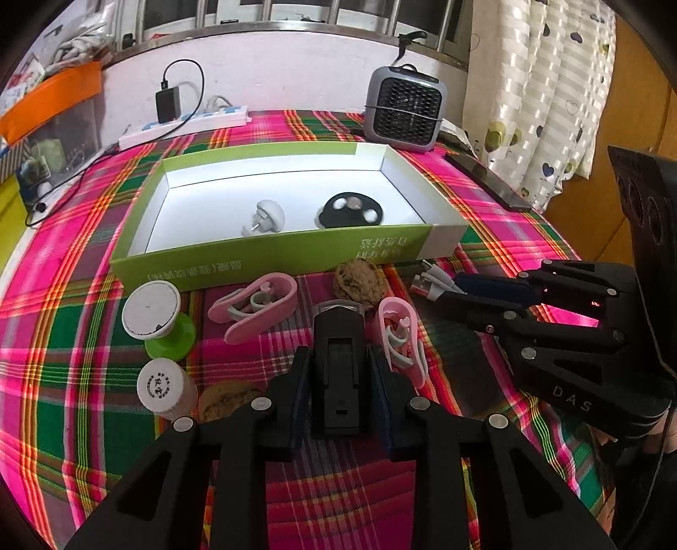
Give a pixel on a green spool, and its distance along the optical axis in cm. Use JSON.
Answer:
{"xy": [161, 322], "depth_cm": 9.7}

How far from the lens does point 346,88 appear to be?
0.46 metres

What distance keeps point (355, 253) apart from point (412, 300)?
4.9 cm

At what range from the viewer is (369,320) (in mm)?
146

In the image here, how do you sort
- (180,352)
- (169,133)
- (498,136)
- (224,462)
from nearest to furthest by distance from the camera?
1. (224,462)
2. (180,352)
3. (169,133)
4. (498,136)

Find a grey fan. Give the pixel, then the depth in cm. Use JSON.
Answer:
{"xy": [404, 108], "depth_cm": 30.8}

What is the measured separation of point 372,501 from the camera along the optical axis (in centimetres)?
8.7

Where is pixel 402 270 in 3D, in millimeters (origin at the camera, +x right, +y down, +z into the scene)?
(46, -12, 183)

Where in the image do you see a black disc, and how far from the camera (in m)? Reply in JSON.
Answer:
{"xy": [349, 210], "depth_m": 0.188}

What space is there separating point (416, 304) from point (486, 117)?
0.51 meters

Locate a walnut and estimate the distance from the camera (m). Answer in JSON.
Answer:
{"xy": [358, 281], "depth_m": 0.138}

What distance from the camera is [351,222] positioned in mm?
184

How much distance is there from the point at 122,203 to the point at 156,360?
0.22 metres

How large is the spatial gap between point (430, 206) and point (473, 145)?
42.4 centimetres

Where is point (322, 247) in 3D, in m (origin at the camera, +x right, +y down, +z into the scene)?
(-0.009, -0.023, 0.149)

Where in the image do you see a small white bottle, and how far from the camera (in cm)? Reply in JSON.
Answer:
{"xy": [163, 389], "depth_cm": 8.9}

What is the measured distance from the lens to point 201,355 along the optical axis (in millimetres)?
122

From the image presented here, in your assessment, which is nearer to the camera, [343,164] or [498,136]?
[343,164]

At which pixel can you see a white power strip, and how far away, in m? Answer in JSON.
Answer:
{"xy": [189, 127], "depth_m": 0.337}

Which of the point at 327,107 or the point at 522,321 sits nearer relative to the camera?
the point at 522,321

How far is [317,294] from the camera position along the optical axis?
15.9cm

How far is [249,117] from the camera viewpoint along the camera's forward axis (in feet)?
1.35

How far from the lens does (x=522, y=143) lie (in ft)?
1.93
